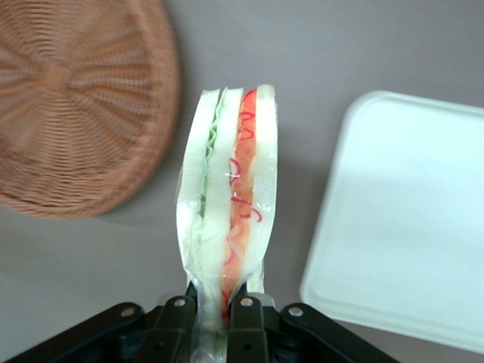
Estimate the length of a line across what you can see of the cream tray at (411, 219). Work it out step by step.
Physical span ≈ 27.3 cm
Opposite edges: (389, 331), (442, 102)
Apparent span = √((442 − 389)² + (331 − 102)²) = 235 px
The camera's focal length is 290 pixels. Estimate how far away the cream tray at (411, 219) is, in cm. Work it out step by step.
Depth = focal length × physical span ÷ apparent span = 290 × 27.3 ÷ 235 = 33.7 cm
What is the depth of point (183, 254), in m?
0.130
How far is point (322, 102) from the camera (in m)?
0.304
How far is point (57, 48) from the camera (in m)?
0.306
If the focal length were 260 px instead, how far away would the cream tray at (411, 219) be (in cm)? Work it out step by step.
Depth = focal length × physical span ÷ apparent span = 260 × 27.3 ÷ 235 = 30.2 cm
